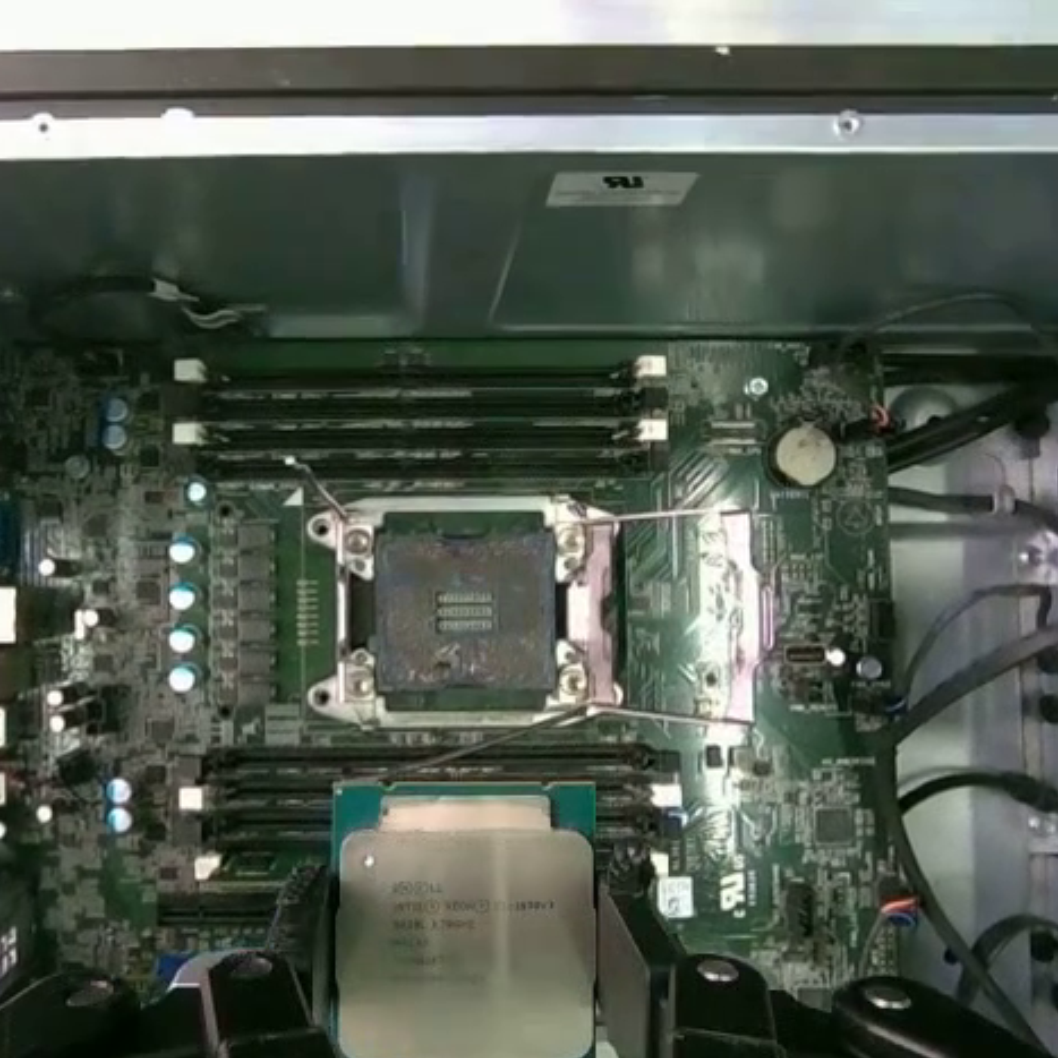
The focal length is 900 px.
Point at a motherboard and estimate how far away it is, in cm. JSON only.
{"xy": [327, 560], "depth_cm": 29.9}
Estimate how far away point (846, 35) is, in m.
0.154
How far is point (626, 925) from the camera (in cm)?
12.8
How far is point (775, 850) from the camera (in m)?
0.296
